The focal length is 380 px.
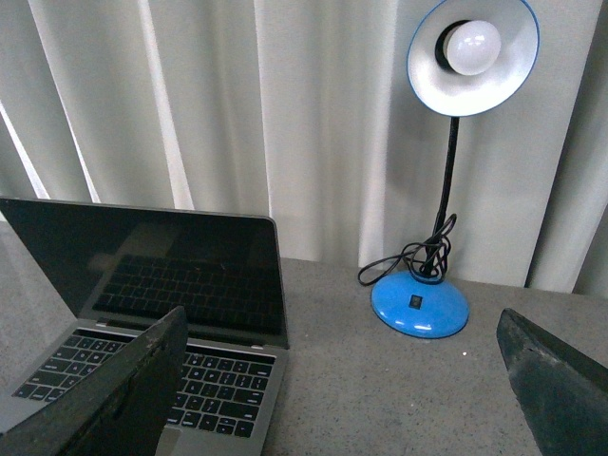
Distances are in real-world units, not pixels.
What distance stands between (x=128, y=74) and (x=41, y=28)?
0.412 feet

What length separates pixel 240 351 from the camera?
0.475 m

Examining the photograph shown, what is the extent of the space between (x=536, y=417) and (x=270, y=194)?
555mm

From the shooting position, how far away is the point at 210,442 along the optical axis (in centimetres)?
37.1

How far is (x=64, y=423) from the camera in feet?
0.200

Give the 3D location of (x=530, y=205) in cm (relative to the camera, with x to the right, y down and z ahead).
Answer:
(32.3, -3.9, 53.6)

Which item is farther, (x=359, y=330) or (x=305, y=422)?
(x=359, y=330)

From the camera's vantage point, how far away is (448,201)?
1.877ft

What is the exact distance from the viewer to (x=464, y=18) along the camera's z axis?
362 millimetres

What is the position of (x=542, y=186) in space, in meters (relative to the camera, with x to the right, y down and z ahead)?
(0.329, -0.064, 0.517)

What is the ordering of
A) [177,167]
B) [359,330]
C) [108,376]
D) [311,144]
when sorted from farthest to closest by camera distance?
[177,167] > [311,144] > [359,330] > [108,376]

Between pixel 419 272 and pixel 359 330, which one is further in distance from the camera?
pixel 419 272

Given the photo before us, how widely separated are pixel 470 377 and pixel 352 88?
411 mm

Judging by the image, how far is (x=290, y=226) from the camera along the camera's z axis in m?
0.646

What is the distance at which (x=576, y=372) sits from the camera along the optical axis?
2.90 inches

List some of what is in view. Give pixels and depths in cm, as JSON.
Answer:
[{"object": "blue desk lamp", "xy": [420, 306], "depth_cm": 52.1}]

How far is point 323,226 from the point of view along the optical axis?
650 millimetres

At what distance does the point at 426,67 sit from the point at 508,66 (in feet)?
0.254
